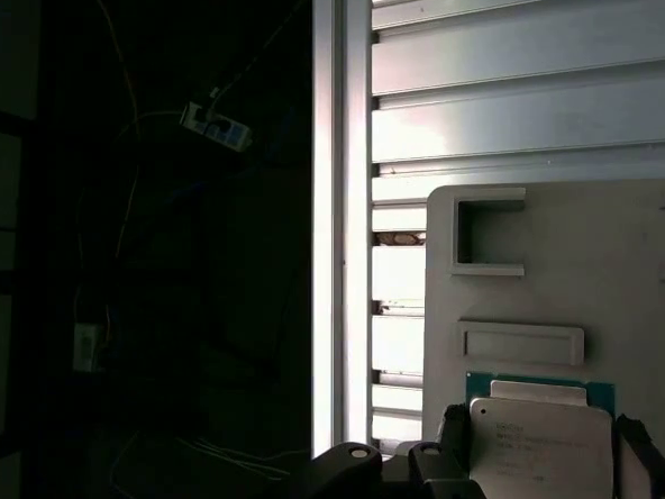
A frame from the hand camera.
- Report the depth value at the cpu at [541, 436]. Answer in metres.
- 0.154 metres.
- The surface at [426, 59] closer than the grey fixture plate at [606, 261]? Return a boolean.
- False
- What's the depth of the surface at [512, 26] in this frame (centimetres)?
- 22.1 centimetres.
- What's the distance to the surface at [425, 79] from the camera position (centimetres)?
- 24.0 centimetres.
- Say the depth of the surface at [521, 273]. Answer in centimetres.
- 20.7 centimetres.
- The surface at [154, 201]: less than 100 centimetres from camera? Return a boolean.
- False
